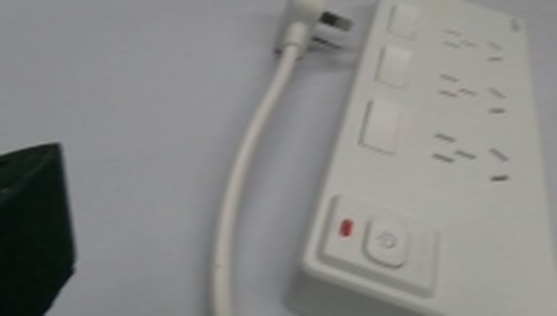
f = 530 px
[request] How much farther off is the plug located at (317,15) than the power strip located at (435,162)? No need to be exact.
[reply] 52 mm behind.
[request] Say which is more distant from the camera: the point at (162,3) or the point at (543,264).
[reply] Looks like the point at (162,3).
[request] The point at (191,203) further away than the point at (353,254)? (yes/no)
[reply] Yes
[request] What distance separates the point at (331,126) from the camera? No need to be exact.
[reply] The camera is 246 mm from the point at (331,126).
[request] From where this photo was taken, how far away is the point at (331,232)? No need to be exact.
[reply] About 168 mm from the camera.
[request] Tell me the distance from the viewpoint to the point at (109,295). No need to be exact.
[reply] 169 mm, roughly.
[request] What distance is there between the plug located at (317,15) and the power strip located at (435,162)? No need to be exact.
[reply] That's roughly 98 mm.
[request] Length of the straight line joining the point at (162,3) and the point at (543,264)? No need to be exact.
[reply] Best guess: 225 mm.
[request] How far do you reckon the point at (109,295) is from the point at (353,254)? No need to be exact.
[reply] ~79 mm
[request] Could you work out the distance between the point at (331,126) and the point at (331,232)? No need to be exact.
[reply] My estimate is 88 mm.
